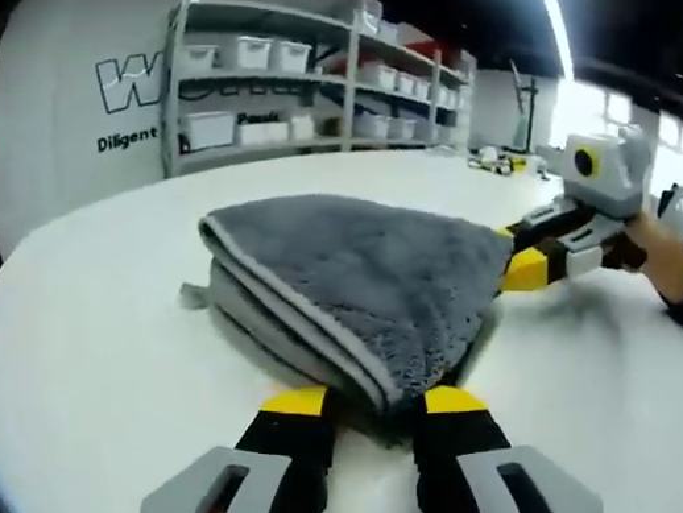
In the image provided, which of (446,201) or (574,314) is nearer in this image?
(574,314)

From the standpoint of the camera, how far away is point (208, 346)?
0.161 m

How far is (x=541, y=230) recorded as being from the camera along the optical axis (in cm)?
21.1

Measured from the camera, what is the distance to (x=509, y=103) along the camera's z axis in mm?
4340

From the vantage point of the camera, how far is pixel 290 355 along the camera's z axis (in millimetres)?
129

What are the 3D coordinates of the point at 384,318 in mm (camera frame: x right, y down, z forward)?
(19, 28, 122)

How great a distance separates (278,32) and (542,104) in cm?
501.2

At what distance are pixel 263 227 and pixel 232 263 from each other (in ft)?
0.116

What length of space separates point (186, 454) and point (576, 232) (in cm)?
31.2

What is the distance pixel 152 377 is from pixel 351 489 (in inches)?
5.08

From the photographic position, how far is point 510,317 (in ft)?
0.621

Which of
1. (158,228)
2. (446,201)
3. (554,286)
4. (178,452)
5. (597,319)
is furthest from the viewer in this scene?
(446,201)

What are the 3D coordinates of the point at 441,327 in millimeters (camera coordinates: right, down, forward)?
(47, 34, 124)

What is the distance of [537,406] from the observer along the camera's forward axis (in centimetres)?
11.4

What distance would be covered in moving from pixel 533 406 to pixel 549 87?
632.3cm

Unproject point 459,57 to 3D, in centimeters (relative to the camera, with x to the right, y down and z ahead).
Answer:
(208.2, -375.2, 389.5)

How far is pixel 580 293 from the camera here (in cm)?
21.4

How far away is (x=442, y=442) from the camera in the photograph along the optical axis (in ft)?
0.213

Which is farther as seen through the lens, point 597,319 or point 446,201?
point 446,201

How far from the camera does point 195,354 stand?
153 millimetres

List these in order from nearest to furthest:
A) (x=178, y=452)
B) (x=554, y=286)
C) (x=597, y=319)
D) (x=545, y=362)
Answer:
(x=178, y=452) < (x=545, y=362) < (x=597, y=319) < (x=554, y=286)

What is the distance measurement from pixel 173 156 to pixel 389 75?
2.477 metres

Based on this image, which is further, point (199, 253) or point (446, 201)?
point (446, 201)
